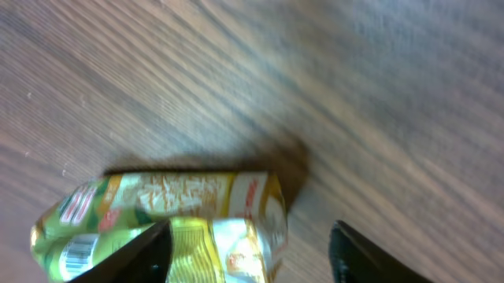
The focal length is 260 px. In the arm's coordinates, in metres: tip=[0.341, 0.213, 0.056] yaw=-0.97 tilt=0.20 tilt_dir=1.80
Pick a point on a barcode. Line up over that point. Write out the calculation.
Barcode: at (75, 263)
Where the gripper would land: (266, 172)
Offset right in the image ≈ -0.090 m
Offset up in the image ≈ -0.038 m
Image right, in the arm's axes = (cos(yaw), sin(yaw)) = (cos(-0.97), sin(-0.97)) = (0.565, -0.825)
Image up, in the arm's axes = (-sin(yaw), cos(yaw)) = (0.825, 0.565)
Move = offset right × image right + offset up × image up = -0.090 × (0.565, -0.825) + (-0.038) × (0.825, 0.565) = (-0.082, 0.053) m
Target = tip + move = (0.341, 0.213) + (-0.082, 0.053) = (0.259, 0.266) m
Distance to move = √((-0.082)² + 0.053²) = 0.098 m
Already lined up (within 0.02 m)? 0.098 ≥ 0.02, so no
